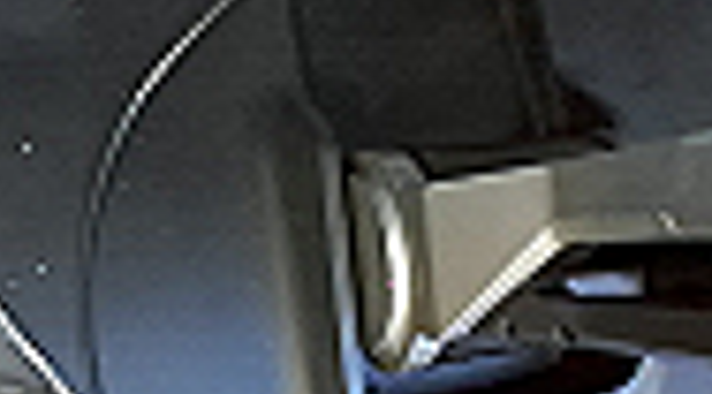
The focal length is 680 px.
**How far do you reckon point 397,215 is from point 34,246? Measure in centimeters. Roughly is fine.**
20 centimeters.

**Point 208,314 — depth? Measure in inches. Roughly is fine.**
15 inches.

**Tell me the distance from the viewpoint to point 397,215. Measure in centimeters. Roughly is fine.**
34 centimeters.

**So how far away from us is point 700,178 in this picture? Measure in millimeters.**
201 millimeters.

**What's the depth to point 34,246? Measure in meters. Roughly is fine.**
0.36 meters.

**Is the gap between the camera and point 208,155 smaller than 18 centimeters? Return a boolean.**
False

